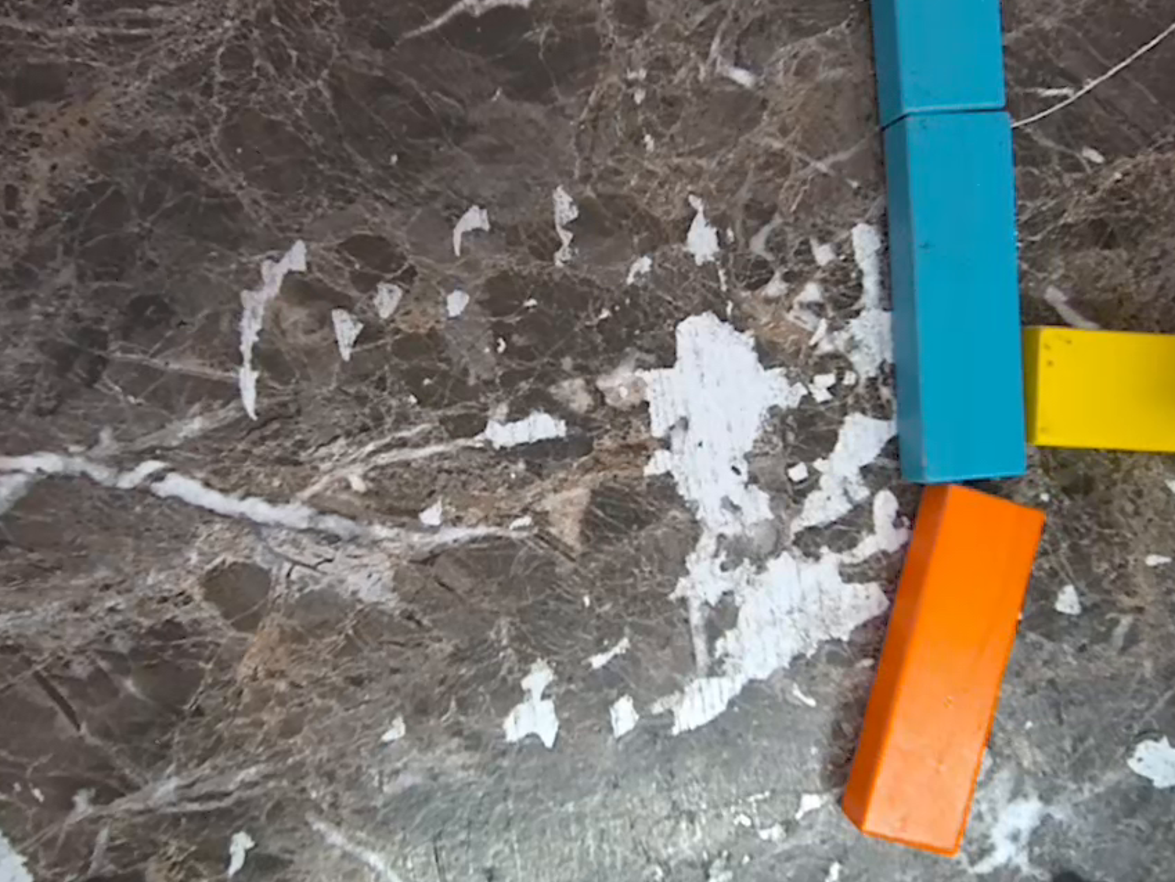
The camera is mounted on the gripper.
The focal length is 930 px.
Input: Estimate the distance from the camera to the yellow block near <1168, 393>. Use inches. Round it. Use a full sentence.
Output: From the viewpoint of this photo, the yellow block near <1168, 393> is 10 inches away.
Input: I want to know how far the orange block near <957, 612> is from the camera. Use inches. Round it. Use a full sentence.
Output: The orange block near <957, 612> appears at a camera distance of 10 inches.
